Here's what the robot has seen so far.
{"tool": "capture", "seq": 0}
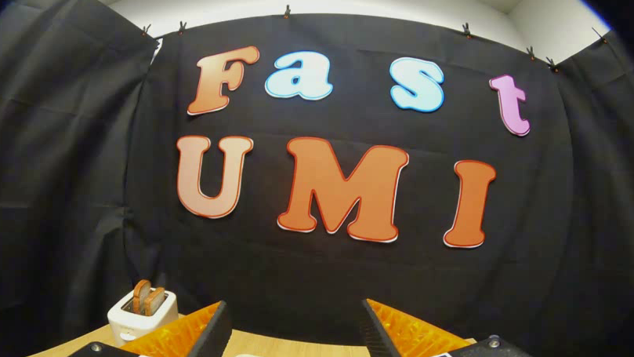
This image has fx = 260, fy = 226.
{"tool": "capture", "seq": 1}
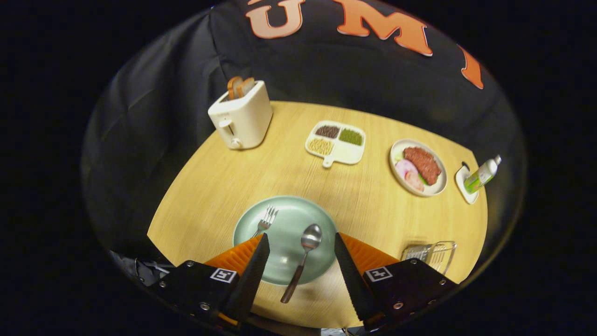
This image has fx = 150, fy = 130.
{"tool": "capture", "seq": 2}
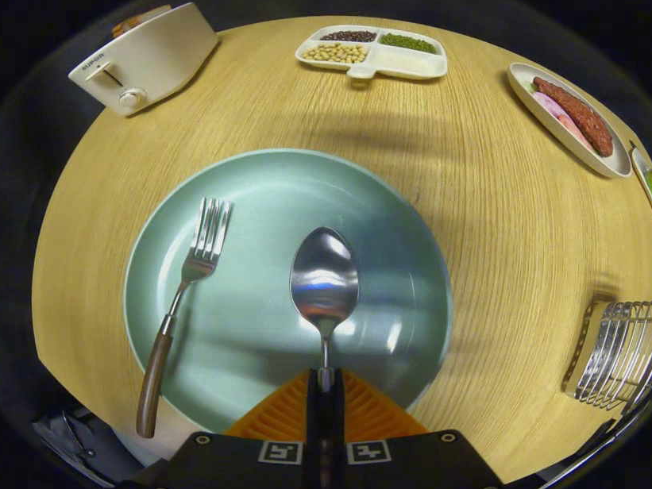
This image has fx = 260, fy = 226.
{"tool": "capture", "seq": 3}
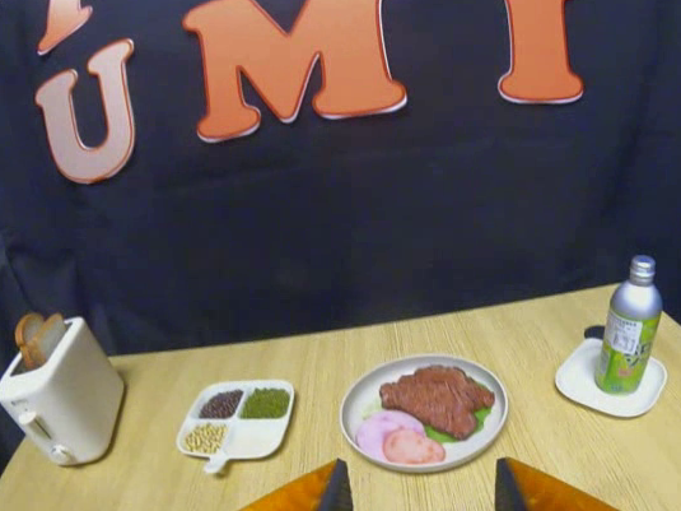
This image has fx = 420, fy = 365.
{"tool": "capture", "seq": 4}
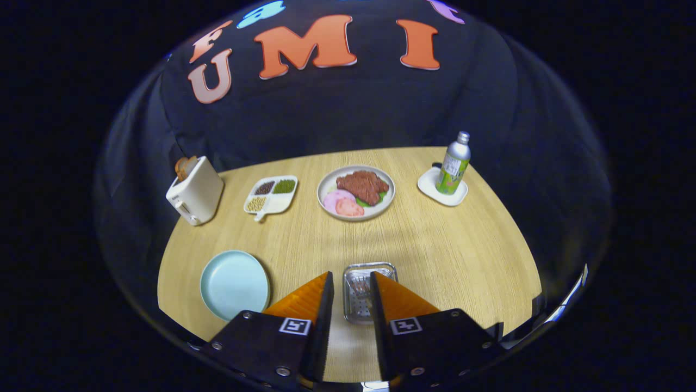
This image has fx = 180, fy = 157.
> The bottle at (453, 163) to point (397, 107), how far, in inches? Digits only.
13.4
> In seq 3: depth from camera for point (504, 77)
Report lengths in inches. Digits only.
22.6
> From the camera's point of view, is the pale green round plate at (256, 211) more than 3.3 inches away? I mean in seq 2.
Yes.
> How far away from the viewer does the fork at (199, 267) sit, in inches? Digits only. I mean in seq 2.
6.7
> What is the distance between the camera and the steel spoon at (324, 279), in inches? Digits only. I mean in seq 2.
6.1
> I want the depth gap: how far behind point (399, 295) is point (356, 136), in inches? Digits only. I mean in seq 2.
1.8
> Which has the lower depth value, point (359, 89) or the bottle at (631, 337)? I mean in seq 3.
bottle at (631, 337)
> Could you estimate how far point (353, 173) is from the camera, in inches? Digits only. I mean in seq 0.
29.9
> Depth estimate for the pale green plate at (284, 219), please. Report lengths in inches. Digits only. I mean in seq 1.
12.3
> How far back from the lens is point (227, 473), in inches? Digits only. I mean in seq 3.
17.8
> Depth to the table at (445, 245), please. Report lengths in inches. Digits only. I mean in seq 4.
13.7
